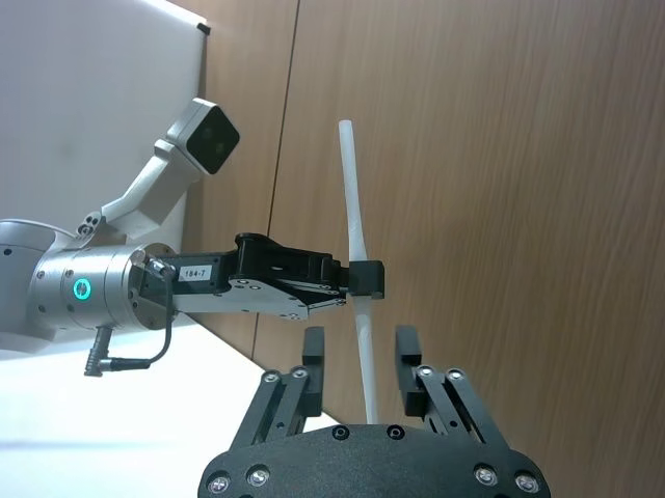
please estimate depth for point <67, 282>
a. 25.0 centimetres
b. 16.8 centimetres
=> a. 25.0 centimetres
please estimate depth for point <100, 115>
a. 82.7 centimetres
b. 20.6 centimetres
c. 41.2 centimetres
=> a. 82.7 centimetres
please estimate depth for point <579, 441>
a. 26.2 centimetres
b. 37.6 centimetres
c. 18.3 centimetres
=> b. 37.6 centimetres
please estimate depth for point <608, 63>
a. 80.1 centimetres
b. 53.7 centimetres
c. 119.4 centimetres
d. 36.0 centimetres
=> d. 36.0 centimetres
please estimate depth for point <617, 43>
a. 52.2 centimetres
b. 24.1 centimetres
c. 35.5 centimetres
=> c. 35.5 centimetres
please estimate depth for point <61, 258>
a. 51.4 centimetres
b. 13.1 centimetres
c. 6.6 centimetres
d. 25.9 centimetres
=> d. 25.9 centimetres
